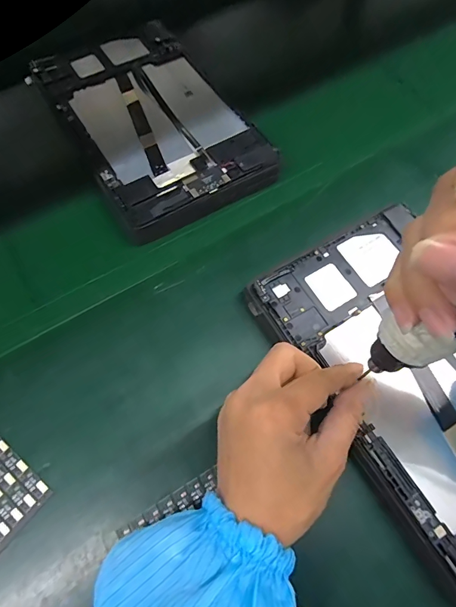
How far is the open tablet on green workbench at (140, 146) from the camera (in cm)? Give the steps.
Edge pixels: (104, 41), (212, 212)
True span ≈ 20.0 cm
Apparent span = √((212 - 104)² + (212 - 41)²) = 202 px
Focal length ≈ 380 px
Distance from the camera = focal length · true span / apparent span = 380 · 20.0 / 202 = 37.6 cm
